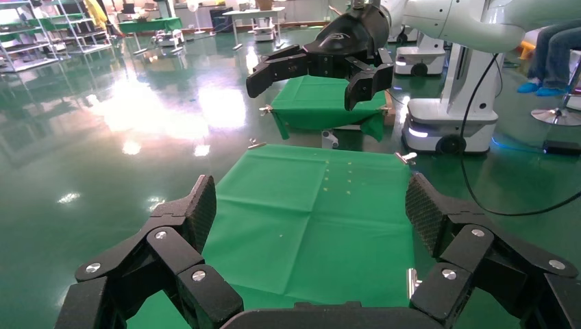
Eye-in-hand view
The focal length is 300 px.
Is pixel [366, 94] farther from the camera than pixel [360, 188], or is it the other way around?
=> pixel [360, 188]
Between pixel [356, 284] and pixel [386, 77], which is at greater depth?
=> pixel [356, 284]
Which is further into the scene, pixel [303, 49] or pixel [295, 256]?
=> pixel [295, 256]
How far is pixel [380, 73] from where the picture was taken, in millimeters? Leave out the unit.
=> 298
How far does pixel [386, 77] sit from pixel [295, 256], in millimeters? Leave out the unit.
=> 503
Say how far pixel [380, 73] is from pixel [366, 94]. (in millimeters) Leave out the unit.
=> 26
